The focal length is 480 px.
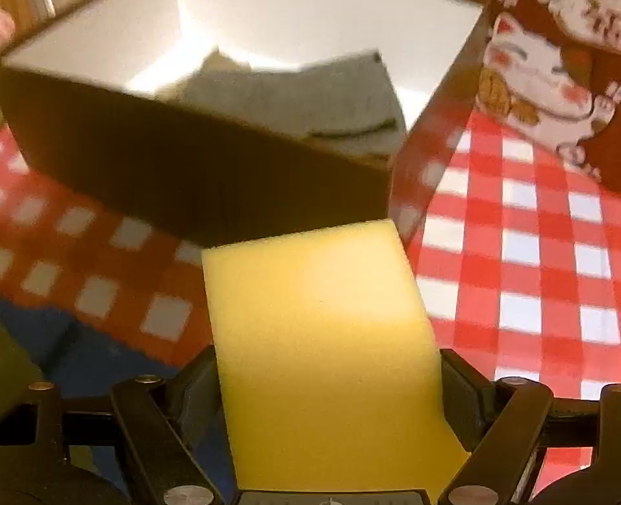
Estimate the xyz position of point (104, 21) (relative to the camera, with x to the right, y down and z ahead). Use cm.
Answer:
(-20.2, -22.2, 40.5)

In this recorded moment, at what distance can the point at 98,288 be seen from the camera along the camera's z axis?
0.31 metres

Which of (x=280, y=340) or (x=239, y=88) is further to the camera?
(x=239, y=88)

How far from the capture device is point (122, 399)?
0.283 feet

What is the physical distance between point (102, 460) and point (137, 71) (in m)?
0.41

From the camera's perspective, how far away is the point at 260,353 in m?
0.13

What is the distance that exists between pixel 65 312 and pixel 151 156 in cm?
11.5

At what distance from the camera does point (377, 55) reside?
14.71 inches

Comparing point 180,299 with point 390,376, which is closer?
point 390,376

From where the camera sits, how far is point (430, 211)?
34.2cm

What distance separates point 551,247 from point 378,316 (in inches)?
9.26

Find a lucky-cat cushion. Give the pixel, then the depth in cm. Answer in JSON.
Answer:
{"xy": [579, 52], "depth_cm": 30.5}

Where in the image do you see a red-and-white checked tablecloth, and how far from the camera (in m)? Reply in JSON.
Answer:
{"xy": [559, 259], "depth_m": 0.308}

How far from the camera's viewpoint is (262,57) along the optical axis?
0.48 metres

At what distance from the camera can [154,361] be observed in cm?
27.5

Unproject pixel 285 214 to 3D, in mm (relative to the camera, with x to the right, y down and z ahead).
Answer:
(-13, -20, 252)

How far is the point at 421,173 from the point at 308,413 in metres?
0.18

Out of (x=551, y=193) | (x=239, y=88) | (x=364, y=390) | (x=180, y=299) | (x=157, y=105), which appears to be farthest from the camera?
(x=239, y=88)

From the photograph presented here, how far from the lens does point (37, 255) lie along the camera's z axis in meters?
0.33
